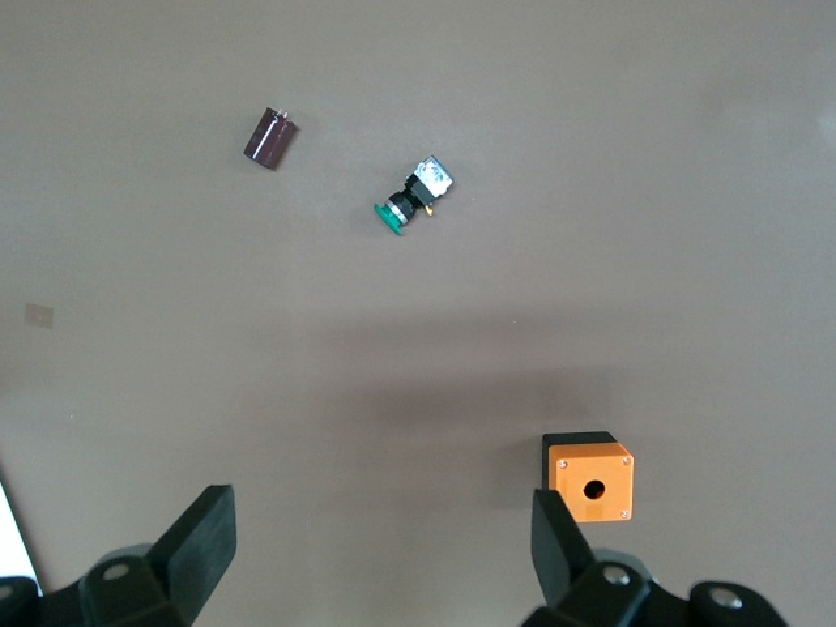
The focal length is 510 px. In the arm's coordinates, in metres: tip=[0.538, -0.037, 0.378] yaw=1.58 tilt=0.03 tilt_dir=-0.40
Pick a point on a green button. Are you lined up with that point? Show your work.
Green button: pixel (416, 199)
Where the gripper would land: (411, 321)
Error right in the image: about 0.007 m
Error up in the image: about 0.126 m
Image right, in the arm's axes = (cos(yaw), sin(yaw)) = (cos(1.58), sin(1.58)) = (-0.009, 1.000)
Image up, in the arm's axes = (-sin(yaw), cos(yaw)) = (-1.000, -0.009)
Move = error right * image right + error up * image up = 0.007 * (-0.009, 1.000) + 0.126 * (-1.000, -0.009) = (-0.126, 0.006) m
New position = tip + move = (0.538, -0.037) + (-0.126, 0.006) = (0.412, -0.031) m
Length of the move = sqrt((-0.126)^2 + 0.006^2) = 0.126 m
Lined up (within 0.02 m)? 0.126 >= 0.02, so no
